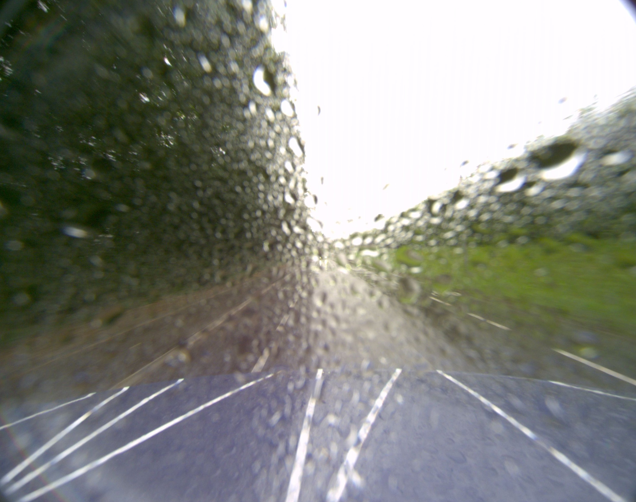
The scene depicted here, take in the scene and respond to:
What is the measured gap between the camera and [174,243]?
24.6 ft

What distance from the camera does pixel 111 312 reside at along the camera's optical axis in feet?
17.9

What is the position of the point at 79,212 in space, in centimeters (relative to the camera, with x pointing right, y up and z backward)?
(-469, 74, -463)

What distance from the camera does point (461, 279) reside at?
355 inches

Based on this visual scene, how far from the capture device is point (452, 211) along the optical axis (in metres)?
13.7

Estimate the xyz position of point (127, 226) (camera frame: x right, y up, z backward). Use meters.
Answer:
(-4.49, 0.58, -5.56)

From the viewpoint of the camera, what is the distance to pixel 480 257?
33.0 feet

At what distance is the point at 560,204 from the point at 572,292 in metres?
3.98

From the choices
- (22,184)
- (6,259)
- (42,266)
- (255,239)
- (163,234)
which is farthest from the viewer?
(255,239)

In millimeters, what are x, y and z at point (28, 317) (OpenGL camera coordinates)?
(-4809, -1103, -3920)

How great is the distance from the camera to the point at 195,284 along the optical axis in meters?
9.82

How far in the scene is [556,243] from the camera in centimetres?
822

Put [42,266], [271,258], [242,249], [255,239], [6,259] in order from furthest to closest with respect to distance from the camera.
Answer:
[271,258]
[255,239]
[242,249]
[42,266]
[6,259]

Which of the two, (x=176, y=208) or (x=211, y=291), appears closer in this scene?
(x=176, y=208)

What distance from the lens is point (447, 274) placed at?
10167 mm

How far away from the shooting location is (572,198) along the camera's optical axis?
23.8ft

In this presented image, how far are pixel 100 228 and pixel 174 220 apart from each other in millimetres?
2377

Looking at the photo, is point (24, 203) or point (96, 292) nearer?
point (24, 203)

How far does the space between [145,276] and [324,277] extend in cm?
972

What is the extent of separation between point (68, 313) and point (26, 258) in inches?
51.1

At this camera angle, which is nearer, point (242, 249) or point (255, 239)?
point (242, 249)

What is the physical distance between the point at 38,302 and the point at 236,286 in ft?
23.9

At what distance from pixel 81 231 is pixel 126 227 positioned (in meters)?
0.69
